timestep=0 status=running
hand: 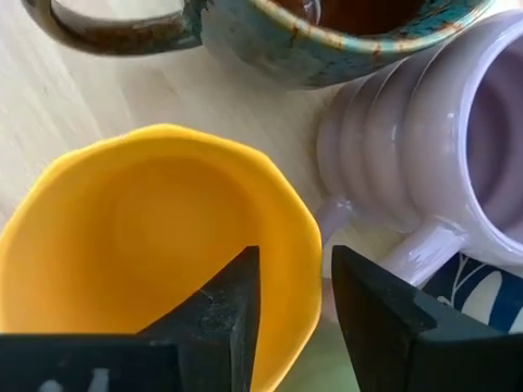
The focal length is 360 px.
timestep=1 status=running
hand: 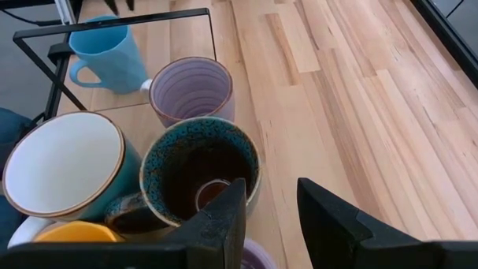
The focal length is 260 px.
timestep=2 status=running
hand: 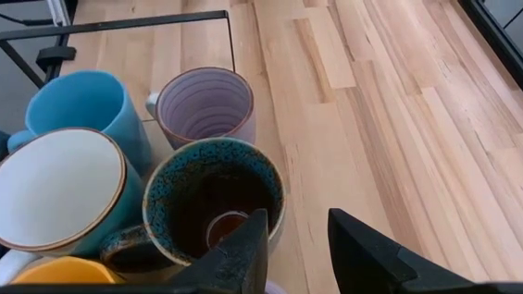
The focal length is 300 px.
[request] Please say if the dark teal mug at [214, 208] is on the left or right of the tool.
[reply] left
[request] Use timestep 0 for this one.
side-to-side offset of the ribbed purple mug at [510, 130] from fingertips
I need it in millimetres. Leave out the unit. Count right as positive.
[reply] 96
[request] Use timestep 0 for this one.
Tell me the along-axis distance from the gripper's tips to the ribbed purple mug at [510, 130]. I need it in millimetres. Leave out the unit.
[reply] 59
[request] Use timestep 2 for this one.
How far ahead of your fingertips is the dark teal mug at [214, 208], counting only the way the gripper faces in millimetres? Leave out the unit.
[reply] 174
